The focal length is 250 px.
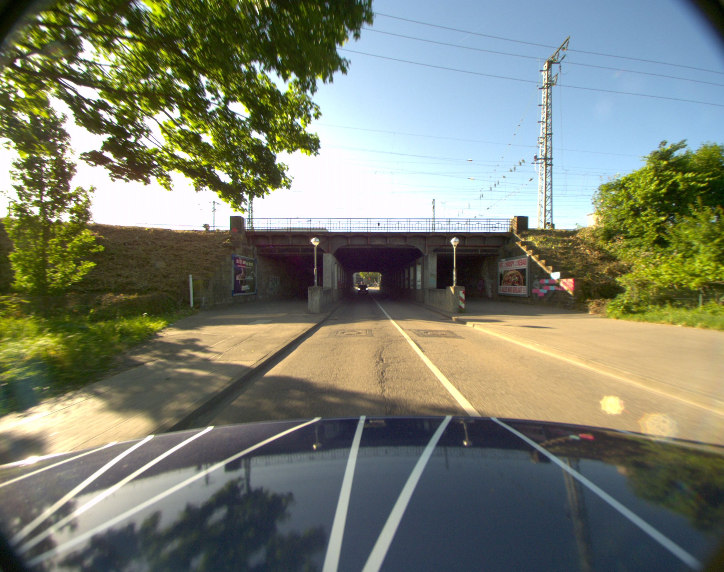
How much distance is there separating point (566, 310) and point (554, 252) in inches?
180

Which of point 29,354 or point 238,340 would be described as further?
point 238,340

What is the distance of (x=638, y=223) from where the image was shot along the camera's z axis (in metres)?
15.0

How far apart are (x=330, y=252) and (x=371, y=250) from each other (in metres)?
3.39

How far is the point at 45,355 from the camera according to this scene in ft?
13.9

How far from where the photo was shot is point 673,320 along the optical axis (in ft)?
28.5

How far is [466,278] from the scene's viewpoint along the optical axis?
27.7 metres

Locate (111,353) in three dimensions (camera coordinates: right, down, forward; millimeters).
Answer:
(-5473, 1404, 5515)

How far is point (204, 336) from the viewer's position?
7.74m

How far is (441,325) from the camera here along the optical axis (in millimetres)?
11076

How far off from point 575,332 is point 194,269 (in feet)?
59.8

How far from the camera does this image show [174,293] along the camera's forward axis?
43.1ft

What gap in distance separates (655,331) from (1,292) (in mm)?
24603

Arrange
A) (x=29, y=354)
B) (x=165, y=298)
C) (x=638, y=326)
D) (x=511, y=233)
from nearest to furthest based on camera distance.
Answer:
1. (x=29, y=354)
2. (x=638, y=326)
3. (x=165, y=298)
4. (x=511, y=233)

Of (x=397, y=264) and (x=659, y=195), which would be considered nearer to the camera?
(x=659, y=195)

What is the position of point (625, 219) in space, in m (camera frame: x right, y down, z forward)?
(16.47, -4.33, 15.99)

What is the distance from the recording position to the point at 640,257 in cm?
1412

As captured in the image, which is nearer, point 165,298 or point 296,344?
point 296,344

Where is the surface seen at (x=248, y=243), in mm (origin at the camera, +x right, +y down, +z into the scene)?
(-9288, -3677, 20474)

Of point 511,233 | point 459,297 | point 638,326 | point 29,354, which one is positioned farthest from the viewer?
point 511,233

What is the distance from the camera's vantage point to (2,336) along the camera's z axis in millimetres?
5424

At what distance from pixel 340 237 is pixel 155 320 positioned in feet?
44.6

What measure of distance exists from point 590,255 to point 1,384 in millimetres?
23166
